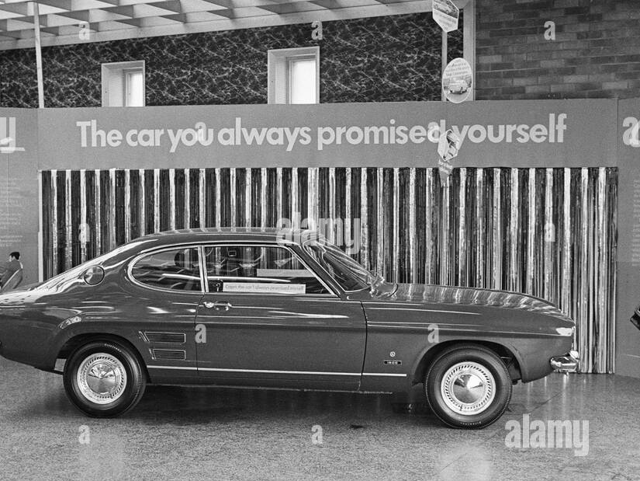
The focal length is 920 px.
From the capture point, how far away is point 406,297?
22.2 ft

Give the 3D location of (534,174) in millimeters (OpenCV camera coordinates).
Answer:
(2097, -644, 8998)

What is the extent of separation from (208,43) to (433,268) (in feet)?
17.0

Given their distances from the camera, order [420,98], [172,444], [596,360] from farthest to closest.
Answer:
[420,98], [596,360], [172,444]

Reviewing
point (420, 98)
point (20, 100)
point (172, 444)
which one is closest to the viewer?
point (172, 444)

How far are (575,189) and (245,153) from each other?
10.9 feet

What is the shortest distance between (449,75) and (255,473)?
19.6 feet

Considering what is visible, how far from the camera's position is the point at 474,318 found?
255 inches

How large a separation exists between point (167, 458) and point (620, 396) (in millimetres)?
4041

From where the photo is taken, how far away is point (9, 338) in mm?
6928

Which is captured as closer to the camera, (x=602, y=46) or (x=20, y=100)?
(x=602, y=46)

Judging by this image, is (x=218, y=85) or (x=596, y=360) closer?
(x=596, y=360)

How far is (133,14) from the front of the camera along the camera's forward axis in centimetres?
1166

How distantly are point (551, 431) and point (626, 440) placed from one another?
1.68 ft

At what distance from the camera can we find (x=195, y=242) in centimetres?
692

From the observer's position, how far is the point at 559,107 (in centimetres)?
885

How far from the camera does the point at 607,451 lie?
5.99 metres

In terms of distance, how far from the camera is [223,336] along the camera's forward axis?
21.8 ft

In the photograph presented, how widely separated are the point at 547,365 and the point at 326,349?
1.58 m

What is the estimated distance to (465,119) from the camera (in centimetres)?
902

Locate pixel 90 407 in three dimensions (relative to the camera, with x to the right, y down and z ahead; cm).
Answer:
(-173, 125, 685)

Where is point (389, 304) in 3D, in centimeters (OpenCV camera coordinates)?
(50, 46, 660)

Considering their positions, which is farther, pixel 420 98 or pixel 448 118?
pixel 420 98
